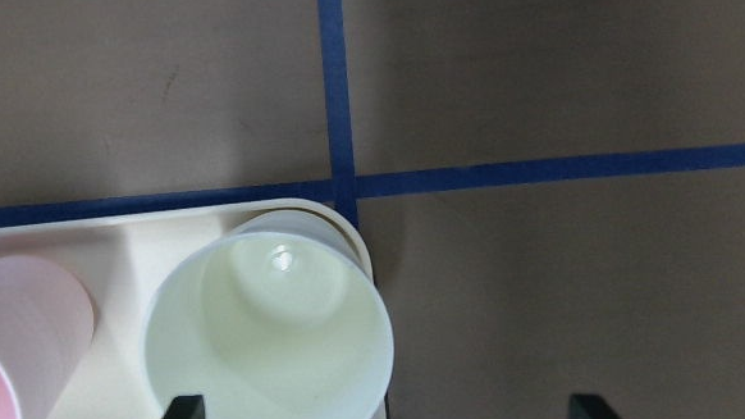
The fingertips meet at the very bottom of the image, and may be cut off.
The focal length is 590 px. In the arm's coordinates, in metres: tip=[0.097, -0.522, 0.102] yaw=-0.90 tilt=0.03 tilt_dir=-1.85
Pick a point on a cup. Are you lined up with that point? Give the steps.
Cup: at (12, 315)
Spot straight below the gripper: (385, 366)
Offset right in the image ≈ -0.125 m
Offset up in the image ≈ 0.013 m
Image right, in the arm's axes = (cos(yaw), sin(yaw)) = (cos(-0.90), sin(-0.90)) = (0.622, -0.783)
Image up, in the arm's axes = (-sin(yaw), cos(yaw)) = (0.783, 0.622)
Move = offset right × image right + offset up × image up = -0.125 × (0.622, -0.783) + 0.013 × (0.783, 0.622) = (-0.068, 0.106) m
Target = tip + move = (0.097, -0.522) + (-0.068, 0.106) = (0.029, -0.416) m
Distance to move = √((-0.068)² + 0.106²) = 0.126 m
Lined up (within 0.02 m)? 0.126 ≥ 0.02, so no
